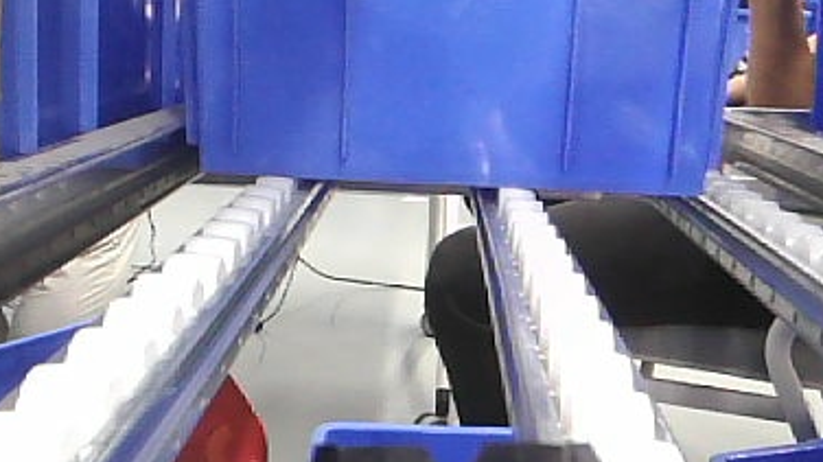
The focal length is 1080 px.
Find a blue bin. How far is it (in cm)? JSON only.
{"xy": [410, 38], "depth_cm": 65.1}
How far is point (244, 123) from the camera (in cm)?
68.4
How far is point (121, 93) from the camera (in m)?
0.785
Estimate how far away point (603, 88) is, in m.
0.664
